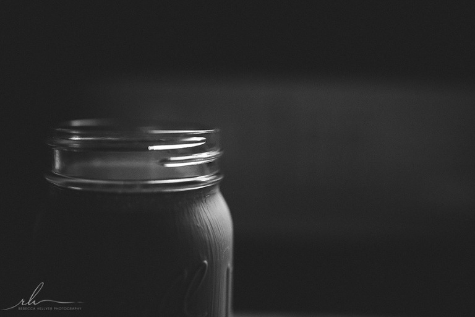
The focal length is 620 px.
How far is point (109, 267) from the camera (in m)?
0.229
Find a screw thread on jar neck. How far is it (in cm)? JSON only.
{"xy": [133, 156], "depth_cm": 24.7}
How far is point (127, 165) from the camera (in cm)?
26.3
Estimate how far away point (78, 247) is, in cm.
23.2
